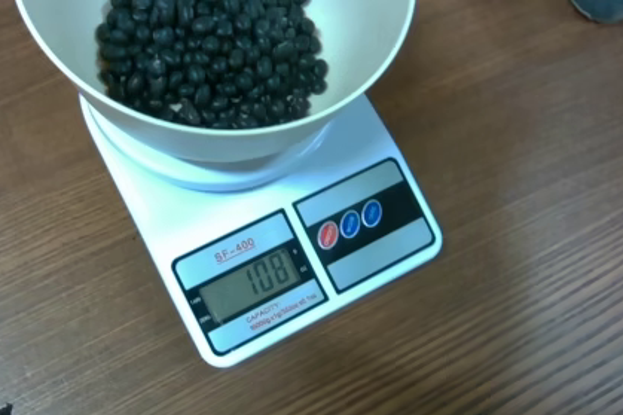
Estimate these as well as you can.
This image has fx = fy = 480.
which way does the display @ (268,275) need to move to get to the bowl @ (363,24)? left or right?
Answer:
right
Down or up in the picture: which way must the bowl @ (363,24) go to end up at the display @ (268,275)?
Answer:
down
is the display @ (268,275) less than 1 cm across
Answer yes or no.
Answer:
no
